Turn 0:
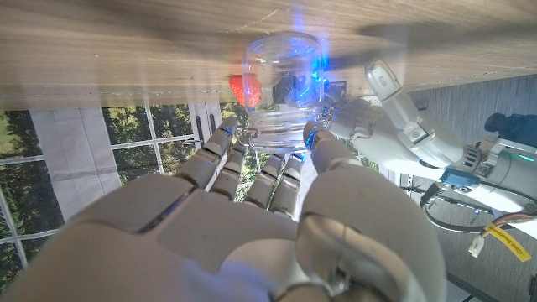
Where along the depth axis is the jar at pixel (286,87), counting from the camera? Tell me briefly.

Around 13.1 cm.

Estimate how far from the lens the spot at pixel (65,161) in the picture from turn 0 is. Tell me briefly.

About 52.5 cm from the camera.

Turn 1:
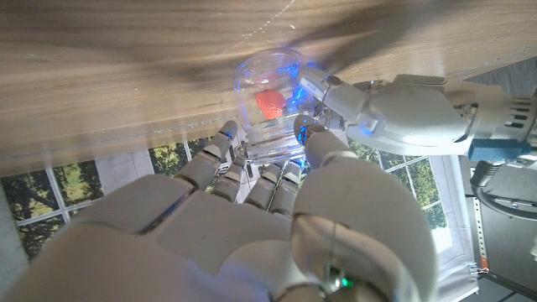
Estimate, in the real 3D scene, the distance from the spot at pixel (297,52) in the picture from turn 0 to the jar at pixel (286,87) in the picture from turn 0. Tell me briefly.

It's about 2.1 cm.

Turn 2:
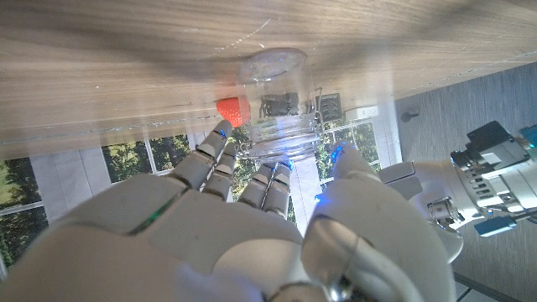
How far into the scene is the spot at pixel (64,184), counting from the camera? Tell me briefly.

Roughly 52.0 cm.

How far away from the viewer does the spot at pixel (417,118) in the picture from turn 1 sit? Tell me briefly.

Roughly 15.6 cm from the viewpoint.

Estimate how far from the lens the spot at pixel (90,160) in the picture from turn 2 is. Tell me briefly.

Roughly 53.7 cm from the viewpoint.

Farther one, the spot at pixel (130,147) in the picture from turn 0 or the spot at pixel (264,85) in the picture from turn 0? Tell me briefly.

The spot at pixel (130,147) in the picture from turn 0 is more distant.

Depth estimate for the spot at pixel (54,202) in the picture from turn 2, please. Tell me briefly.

The depth is 51.5 cm.

